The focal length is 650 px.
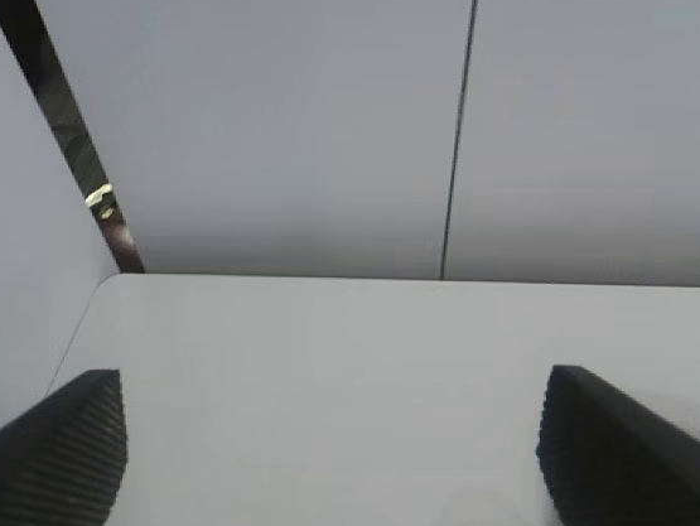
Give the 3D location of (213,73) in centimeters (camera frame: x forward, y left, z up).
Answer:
(60.1, 12.6, 17.5)

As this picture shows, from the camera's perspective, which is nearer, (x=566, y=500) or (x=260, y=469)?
(x=566, y=500)

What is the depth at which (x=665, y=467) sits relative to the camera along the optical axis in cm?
8.5

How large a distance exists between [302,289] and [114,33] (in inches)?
12.40

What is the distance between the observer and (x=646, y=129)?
63.8cm

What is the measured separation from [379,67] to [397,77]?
20 millimetres

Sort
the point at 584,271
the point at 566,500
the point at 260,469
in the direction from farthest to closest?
the point at 584,271 > the point at 260,469 > the point at 566,500

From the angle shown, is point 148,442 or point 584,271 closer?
point 148,442

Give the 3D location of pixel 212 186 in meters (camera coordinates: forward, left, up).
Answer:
(0.720, 0.152, 0.085)

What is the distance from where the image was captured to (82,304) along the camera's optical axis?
2.330 ft

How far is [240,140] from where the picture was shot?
0.665 meters

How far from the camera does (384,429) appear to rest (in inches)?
23.76

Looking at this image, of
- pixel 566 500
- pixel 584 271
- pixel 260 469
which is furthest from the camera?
pixel 584 271

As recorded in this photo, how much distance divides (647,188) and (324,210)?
1.146ft

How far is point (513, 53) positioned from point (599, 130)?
5.16 inches

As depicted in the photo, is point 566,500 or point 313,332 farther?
point 313,332

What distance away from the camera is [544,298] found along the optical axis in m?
0.707

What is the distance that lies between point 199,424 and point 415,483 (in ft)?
0.665

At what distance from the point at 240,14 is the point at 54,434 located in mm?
517

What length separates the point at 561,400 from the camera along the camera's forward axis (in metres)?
0.114

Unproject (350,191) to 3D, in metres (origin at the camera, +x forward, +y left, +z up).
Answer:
(0.718, 0.000, 0.079)

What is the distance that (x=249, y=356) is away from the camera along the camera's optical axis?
0.657 meters

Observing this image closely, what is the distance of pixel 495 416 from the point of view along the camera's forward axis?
2.008 ft
